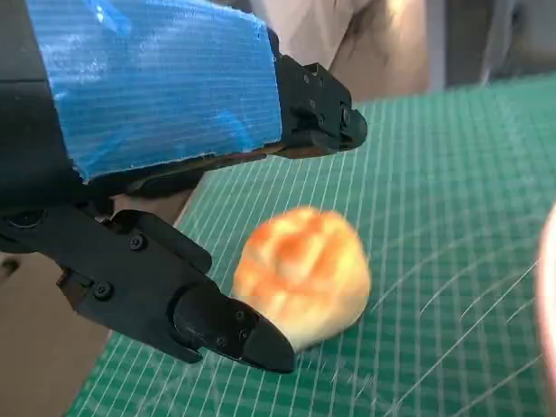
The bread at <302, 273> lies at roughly 18 cm from the camera.
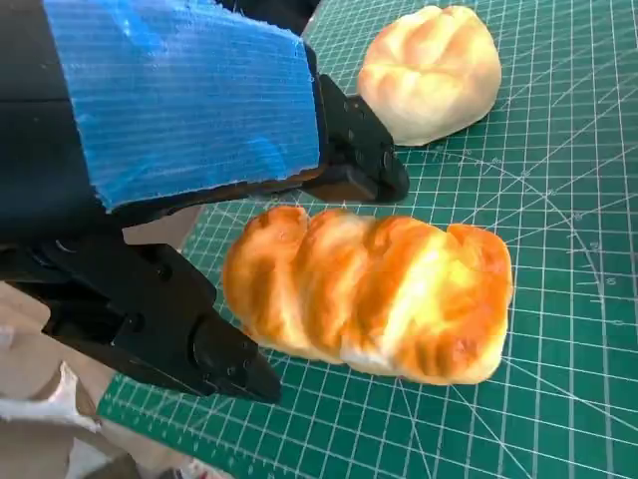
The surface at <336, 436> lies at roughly 15 cm from the camera.
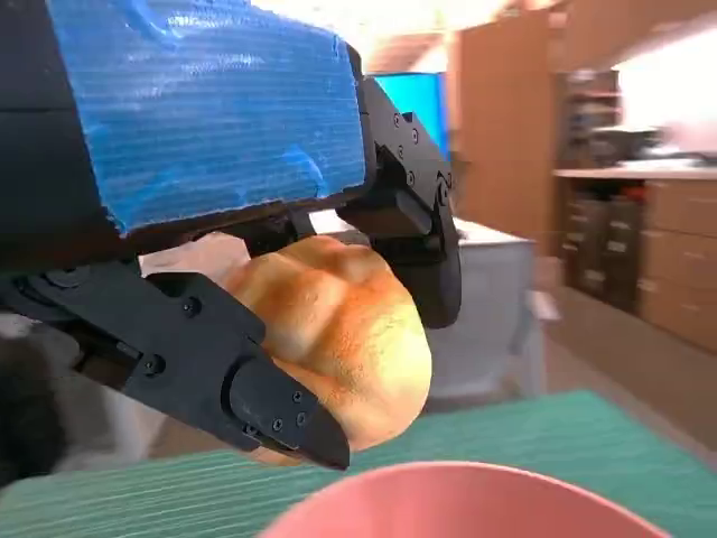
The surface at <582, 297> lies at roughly 307 cm from the camera.
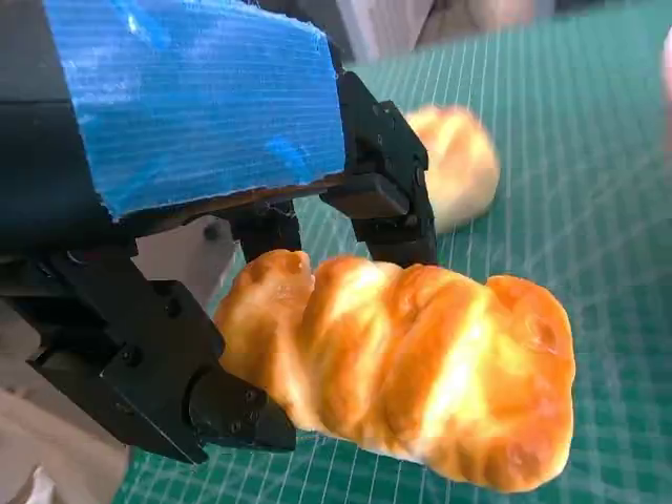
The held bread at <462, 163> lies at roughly 22 cm from the camera.
